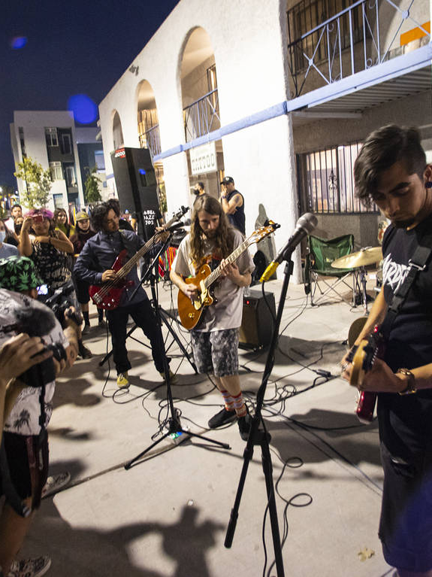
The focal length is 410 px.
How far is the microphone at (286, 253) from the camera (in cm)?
187.6
